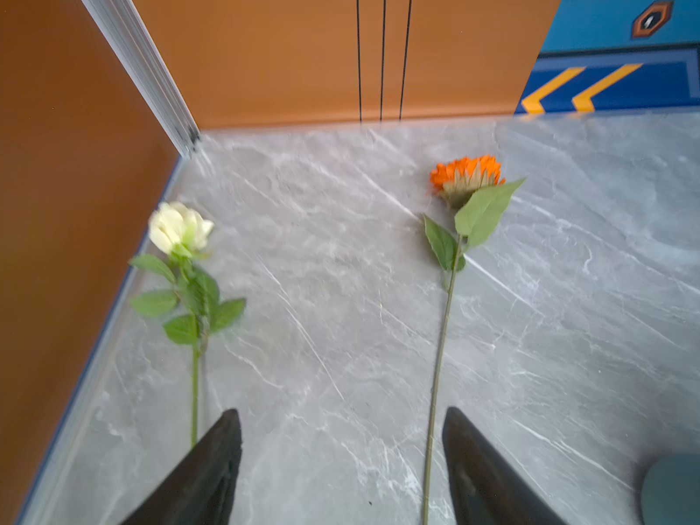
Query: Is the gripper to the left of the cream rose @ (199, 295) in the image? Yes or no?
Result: No
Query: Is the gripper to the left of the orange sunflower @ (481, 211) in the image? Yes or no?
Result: Yes
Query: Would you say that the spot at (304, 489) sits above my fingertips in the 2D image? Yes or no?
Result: No
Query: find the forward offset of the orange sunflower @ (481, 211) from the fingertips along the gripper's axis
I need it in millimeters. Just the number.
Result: 271
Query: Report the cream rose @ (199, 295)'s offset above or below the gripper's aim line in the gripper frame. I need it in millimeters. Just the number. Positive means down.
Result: 117
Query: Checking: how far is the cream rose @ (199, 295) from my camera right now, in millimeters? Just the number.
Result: 367
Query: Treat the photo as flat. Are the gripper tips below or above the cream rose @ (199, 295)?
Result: Below
